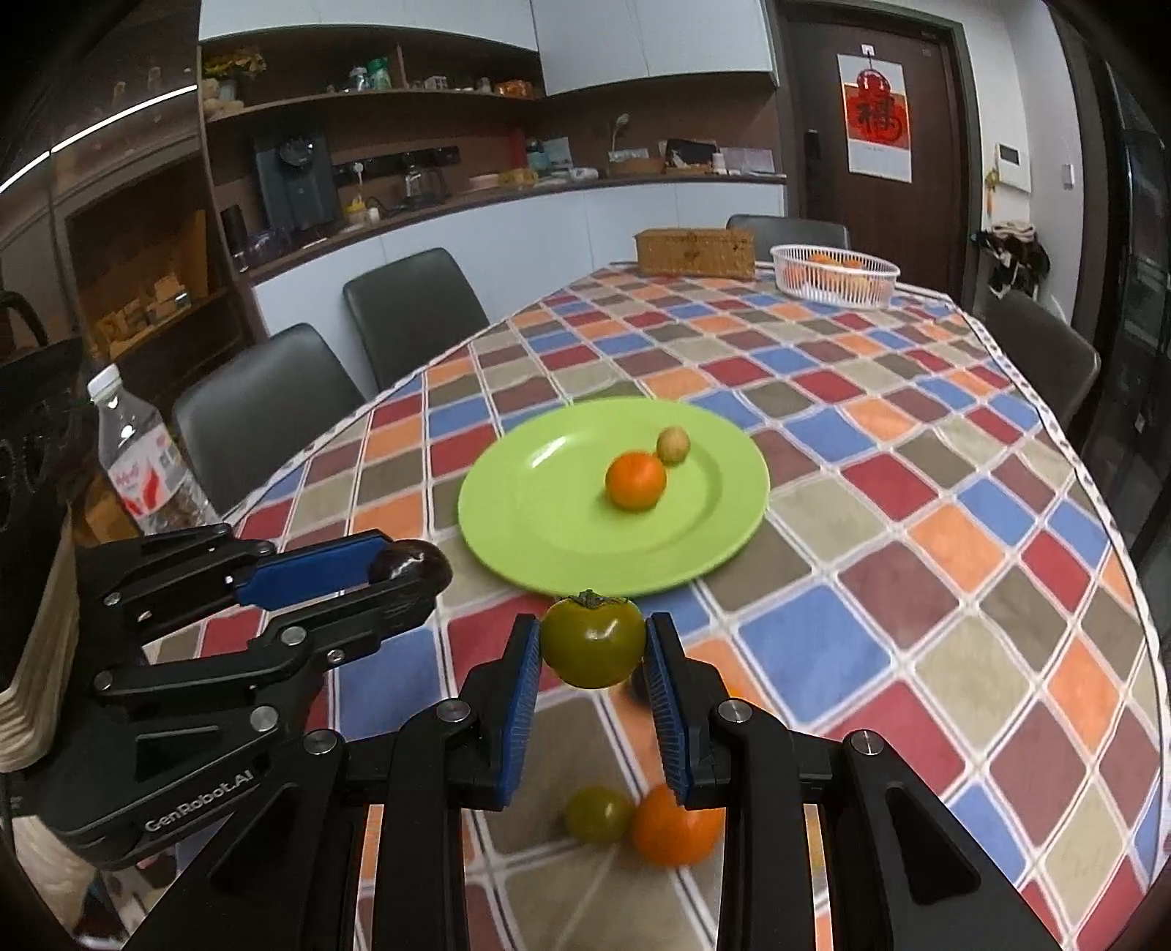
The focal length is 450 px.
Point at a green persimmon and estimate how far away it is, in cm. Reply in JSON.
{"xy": [591, 638], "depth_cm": 10.9}
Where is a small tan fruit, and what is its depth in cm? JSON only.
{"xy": [672, 445], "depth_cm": 33.0}
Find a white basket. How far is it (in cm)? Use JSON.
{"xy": [835, 275], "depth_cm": 64.5}
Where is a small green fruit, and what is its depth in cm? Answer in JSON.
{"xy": [599, 814], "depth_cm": 14.5}
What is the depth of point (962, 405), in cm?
37.5
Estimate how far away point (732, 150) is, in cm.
149.7
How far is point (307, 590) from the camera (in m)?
0.131
